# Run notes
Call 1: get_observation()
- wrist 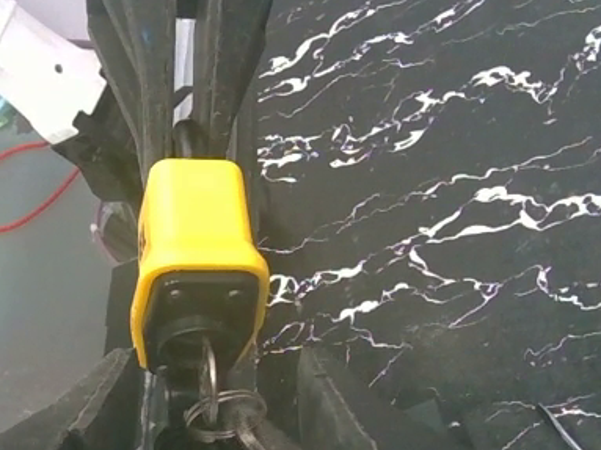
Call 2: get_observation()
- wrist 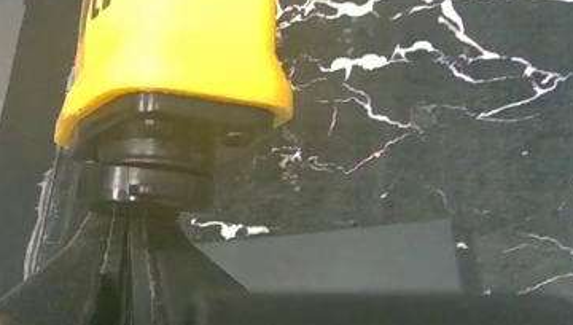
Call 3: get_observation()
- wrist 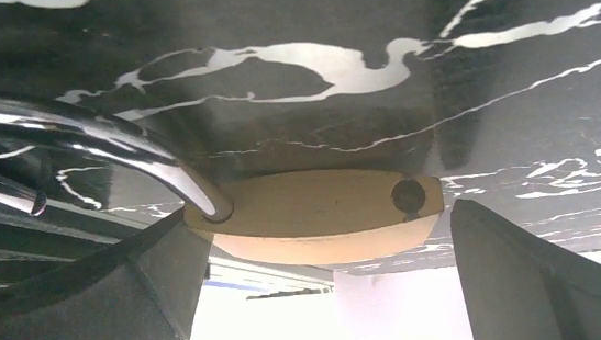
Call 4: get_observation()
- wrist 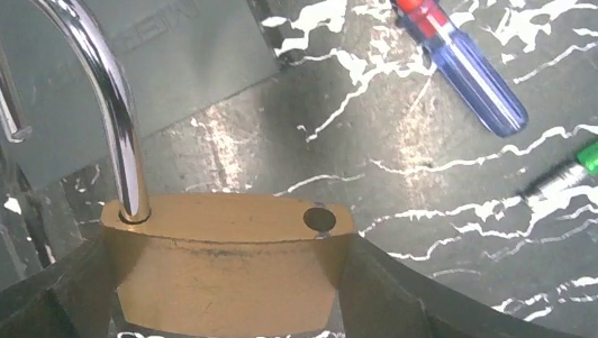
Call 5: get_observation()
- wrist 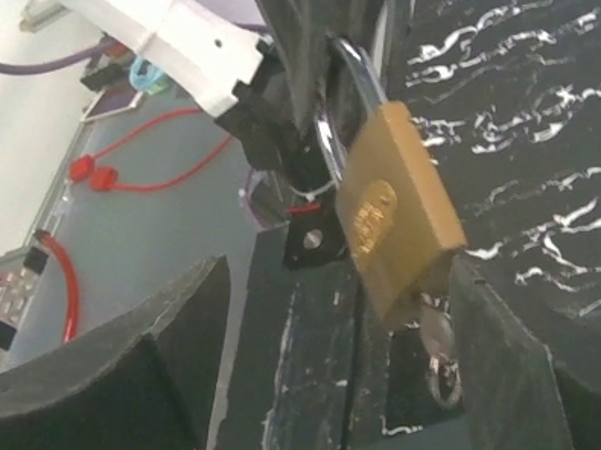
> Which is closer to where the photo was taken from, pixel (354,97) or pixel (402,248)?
Should be pixel (402,248).
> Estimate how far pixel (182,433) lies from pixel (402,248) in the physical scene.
Looks like 9.6 centimetres.
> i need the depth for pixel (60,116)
Estimated at 254.1 centimetres.
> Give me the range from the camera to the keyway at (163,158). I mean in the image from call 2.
Looks like 10.2 centimetres.
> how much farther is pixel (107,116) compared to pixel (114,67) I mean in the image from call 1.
Around 29.4 centimetres, I think.
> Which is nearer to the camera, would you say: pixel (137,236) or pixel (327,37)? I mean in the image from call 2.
Pixel (137,236), by the look of it.
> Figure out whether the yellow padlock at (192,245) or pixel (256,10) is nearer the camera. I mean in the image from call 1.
The yellow padlock at (192,245), I think.
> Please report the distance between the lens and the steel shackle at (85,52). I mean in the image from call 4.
Maybe 10.1 centimetres.
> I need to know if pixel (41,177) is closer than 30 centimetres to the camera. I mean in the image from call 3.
yes
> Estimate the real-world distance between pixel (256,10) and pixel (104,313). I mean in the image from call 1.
About 47.6 centimetres.
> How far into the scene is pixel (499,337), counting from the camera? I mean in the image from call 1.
Depth: 41.6 centimetres.
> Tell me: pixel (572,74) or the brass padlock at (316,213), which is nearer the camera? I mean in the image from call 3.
Looks like pixel (572,74).
